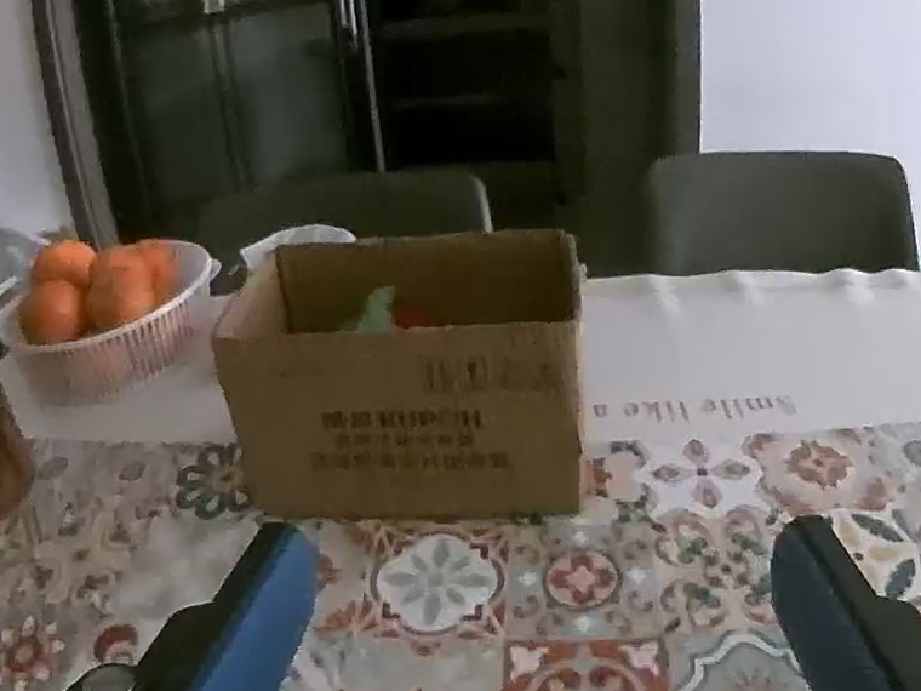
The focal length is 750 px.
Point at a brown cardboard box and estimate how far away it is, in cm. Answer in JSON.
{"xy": [464, 417], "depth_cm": 45.6}
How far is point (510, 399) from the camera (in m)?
0.448
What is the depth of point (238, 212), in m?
0.851
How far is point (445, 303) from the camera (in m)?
0.576
